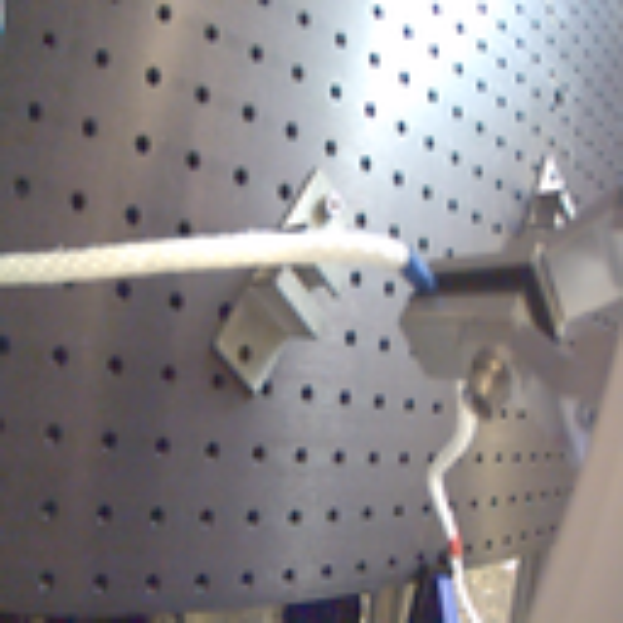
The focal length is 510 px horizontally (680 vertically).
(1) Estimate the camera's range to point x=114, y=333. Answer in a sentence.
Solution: In this image, the depth of point x=114, y=333 is roughly 20.6 cm.
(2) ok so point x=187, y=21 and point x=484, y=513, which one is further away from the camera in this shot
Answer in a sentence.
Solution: Of the pair point x=187, y=21 and point x=484, y=513, the one farther out is point x=484, y=513.
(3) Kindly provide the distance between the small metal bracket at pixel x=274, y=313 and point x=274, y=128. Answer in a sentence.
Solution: Measured point to point, the small metal bracket at pixel x=274, y=313 and point x=274, y=128 are 7.0 cm apart.
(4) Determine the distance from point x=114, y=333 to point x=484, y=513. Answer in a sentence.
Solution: The distance separating point x=114, y=333 and point x=484, y=513 is roughly 27.1 cm.
